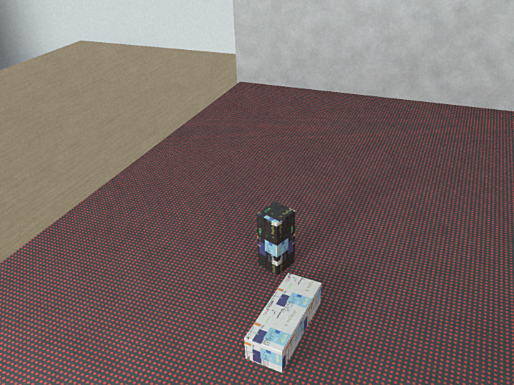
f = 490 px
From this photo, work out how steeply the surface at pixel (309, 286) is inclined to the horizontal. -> Roughly 0 degrees.
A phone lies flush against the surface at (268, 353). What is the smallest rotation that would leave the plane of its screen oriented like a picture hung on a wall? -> Roughly 0 degrees.
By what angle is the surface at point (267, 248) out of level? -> Roughly 90 degrees.
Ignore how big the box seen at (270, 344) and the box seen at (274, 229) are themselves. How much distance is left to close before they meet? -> Roughly 5.1cm.
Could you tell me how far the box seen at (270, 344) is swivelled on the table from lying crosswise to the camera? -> Roughly 63 degrees.
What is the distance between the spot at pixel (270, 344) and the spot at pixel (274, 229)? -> Roughly 22.8cm.
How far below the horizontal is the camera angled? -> Roughly 32 degrees.
